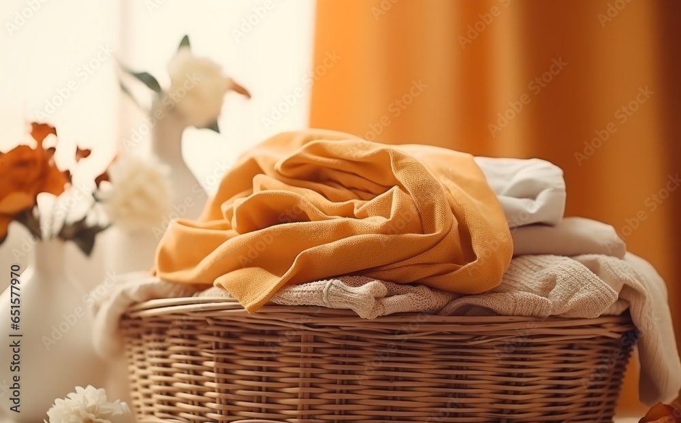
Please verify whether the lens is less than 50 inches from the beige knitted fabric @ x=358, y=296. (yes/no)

yes

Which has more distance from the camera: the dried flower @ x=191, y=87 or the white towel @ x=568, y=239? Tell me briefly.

Probably the dried flower.

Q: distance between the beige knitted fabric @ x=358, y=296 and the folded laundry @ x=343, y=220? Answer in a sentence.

I'd say 3.2 inches.

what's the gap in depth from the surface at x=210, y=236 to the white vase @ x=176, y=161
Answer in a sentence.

My estimate is 7.5 inches.

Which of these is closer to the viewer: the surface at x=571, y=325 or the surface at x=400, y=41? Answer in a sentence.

The surface at x=571, y=325 is nearer the lens.

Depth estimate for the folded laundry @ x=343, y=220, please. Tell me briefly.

Around 32.9 inches.

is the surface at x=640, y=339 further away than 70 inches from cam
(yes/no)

no

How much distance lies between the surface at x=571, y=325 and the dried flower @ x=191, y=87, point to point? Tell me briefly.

approx 19.1 inches

